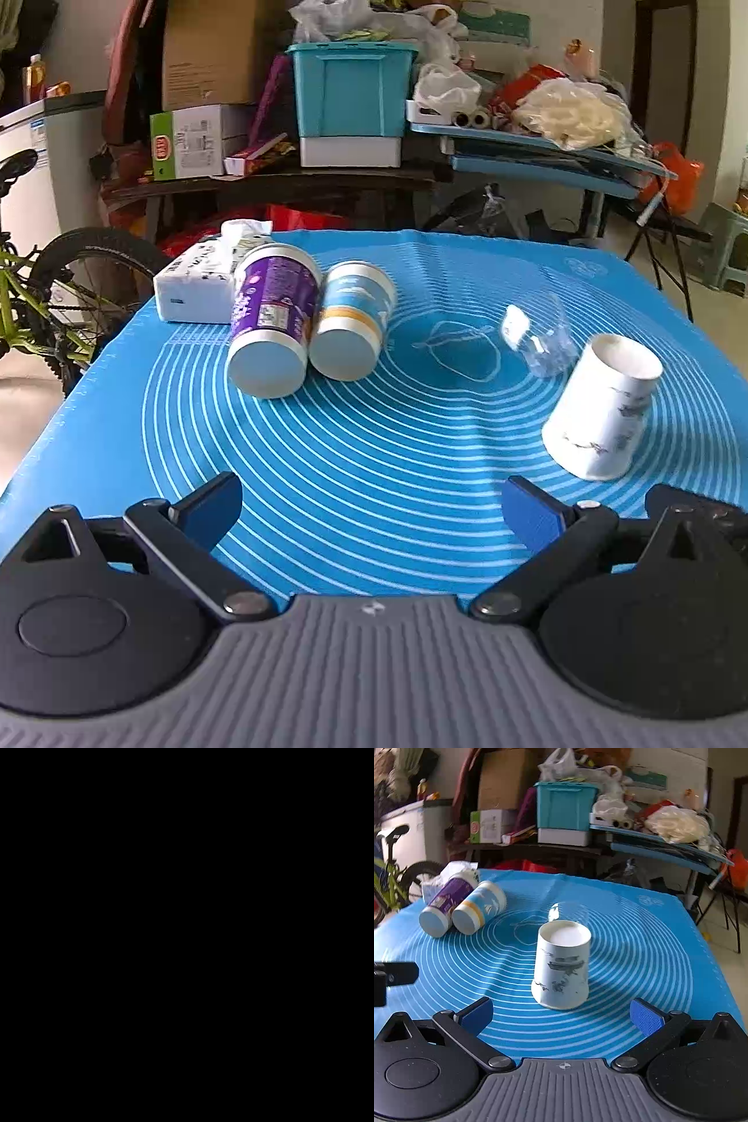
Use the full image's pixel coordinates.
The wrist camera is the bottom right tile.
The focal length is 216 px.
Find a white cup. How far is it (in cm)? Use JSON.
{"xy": [561, 964], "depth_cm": 20.0}
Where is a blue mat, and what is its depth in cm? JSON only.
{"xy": [637, 949], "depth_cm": 33.0}
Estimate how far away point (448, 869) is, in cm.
39.4
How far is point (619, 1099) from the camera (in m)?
0.042
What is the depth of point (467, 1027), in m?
0.097
